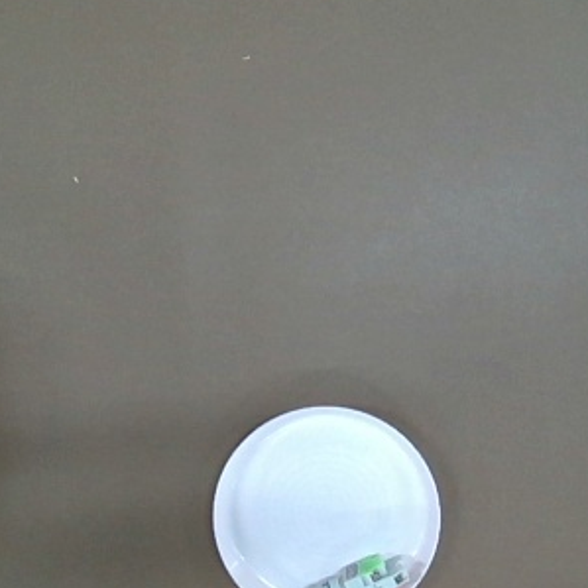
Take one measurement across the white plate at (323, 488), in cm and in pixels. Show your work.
Actual span ≈ 18.3 cm
Edge pixels: (215, 517), (439, 517)
Apparent span = 439 - 215 = 224 px
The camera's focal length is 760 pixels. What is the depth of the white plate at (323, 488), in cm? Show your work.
Depth = focal length × actual span / apparent span = 760 × 18.3 / 224 = 62.1 cm
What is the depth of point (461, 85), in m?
0.595
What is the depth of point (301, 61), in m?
0.595
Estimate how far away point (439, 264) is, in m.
0.610
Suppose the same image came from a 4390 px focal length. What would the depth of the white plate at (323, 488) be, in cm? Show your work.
Depth = focal length × actual span / apparent span = 4390 × 18.3 / 224 = 358.6 cm
